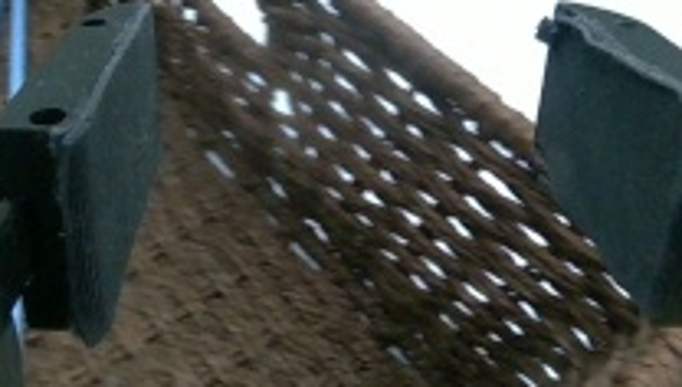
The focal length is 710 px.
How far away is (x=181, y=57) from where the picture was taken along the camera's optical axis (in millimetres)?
283

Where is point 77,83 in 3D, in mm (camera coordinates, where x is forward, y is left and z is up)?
(84, 32, 13)

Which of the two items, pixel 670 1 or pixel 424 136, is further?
pixel 670 1

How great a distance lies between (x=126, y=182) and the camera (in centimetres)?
9.6

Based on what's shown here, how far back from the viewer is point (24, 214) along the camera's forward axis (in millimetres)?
79

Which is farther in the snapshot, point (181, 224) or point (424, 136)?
point (181, 224)

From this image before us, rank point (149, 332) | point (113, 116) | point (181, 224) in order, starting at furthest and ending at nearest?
point (181, 224), point (149, 332), point (113, 116)

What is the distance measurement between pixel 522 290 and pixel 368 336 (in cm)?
7.8

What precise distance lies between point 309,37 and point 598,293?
0.362ft

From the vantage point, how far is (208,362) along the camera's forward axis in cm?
24.6

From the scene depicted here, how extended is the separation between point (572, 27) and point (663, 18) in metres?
0.344

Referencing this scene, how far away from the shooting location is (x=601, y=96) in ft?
0.326

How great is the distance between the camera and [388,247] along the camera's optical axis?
0.235 metres

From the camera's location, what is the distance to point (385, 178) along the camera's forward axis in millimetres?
221

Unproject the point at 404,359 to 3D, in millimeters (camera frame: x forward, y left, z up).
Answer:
(259, -22, -57)

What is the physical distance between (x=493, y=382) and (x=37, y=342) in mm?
149

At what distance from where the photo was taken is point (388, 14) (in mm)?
196
